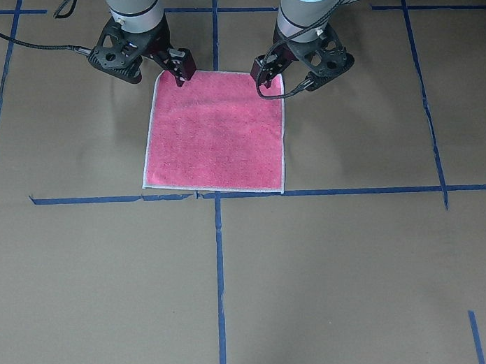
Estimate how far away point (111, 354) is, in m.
0.727
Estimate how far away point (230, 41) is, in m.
0.964
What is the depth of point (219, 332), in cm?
74.3
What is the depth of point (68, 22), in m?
0.962
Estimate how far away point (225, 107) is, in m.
0.898
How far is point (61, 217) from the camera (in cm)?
80.9
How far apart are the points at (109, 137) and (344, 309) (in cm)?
49.8
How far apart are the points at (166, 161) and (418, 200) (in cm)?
44.5
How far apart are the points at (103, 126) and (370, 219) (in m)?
0.500
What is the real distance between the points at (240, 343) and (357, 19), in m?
0.662
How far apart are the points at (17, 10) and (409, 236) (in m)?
0.858
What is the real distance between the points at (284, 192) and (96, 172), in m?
0.329
